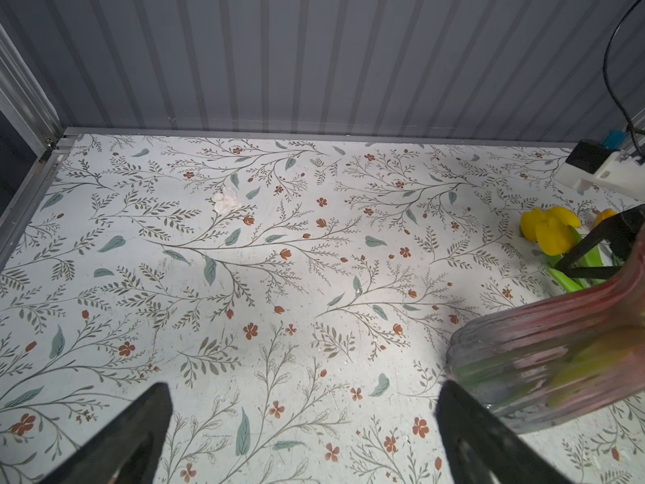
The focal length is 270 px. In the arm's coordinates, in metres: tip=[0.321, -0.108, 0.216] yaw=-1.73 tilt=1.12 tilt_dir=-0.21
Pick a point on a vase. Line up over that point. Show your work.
Vase: pixel (585, 348)
Spot straight below the gripper: (281, 438)
Error right in the image ≈ 0.196 m
Error up in the image ≈ 0.039 m
Image right, in the arm's axes = (cos(yaw), sin(yaw)) = (cos(-1.73), sin(-1.73)) = (-0.159, -0.987)
Image up, in the arm's axes = (-sin(yaw), cos(yaw)) = (0.987, -0.159)
Move = error right × image right + error up × image up = 0.196 × (-0.159, -0.987) + 0.039 × (0.987, -0.159) = (0.007, -0.200) m
New position = tip + move = (0.321, -0.108) + (0.007, -0.200) = (0.328, -0.308) m
Distance to move = √(0.007² + (-0.200)²) = 0.200 m
Lined up already (within 0.02 m)? 0.200 ≥ 0.02, so no
